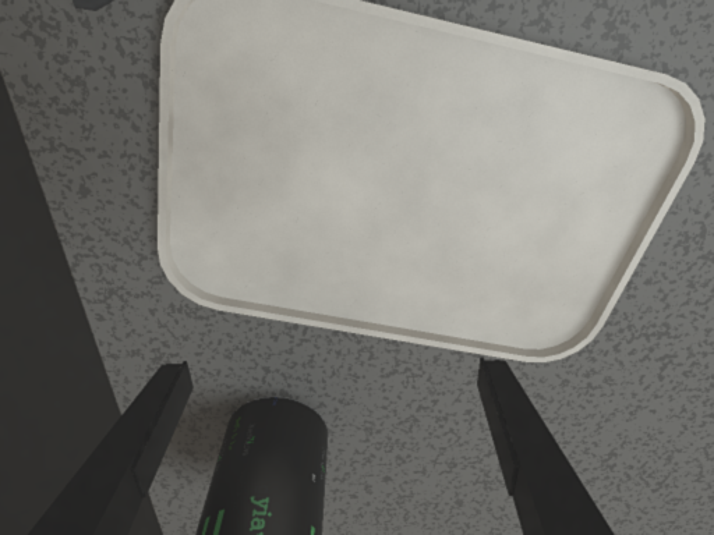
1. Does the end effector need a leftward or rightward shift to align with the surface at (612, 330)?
Right, I think.
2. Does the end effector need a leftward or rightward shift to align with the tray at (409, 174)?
Right, I think.
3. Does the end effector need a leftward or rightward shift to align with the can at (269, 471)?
Left, I think.
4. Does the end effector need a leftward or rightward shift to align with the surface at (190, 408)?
Left, I think.
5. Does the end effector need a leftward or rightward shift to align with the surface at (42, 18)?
Left, I think.
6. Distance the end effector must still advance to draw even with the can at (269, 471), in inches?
Still 3.6 in.
